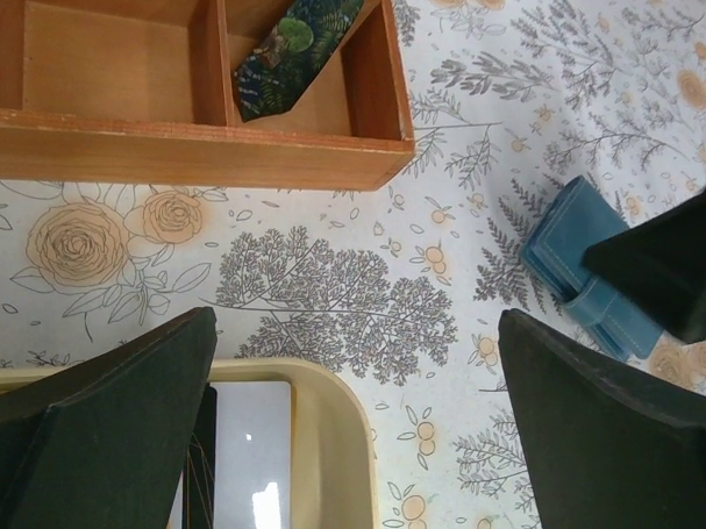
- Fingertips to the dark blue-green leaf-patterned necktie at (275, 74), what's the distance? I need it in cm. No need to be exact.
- ~15 cm
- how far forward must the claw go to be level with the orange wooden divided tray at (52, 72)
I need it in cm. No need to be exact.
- ~13 cm
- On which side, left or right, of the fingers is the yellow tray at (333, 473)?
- left
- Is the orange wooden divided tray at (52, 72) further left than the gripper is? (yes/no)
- yes
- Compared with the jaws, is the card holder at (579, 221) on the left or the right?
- right
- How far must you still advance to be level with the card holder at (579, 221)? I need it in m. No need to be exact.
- ~0.13 m
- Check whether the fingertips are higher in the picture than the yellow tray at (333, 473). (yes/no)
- yes
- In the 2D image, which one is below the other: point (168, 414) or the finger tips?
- point (168, 414)
